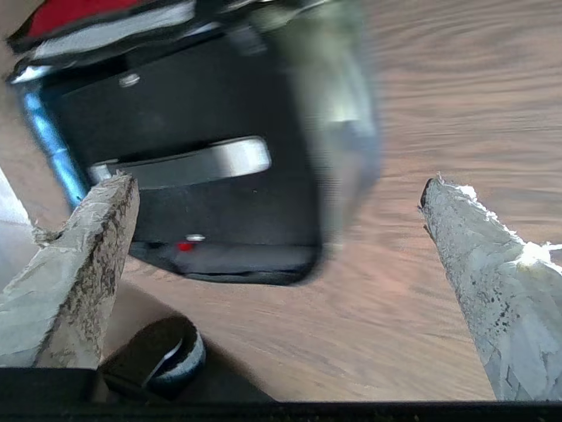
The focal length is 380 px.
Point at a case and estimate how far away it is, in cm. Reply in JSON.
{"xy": [202, 105], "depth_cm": 28.7}
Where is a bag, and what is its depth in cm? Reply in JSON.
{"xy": [342, 118], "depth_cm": 38.8}
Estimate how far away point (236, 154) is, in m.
0.290
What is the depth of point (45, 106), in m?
0.377
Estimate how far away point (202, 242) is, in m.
0.366
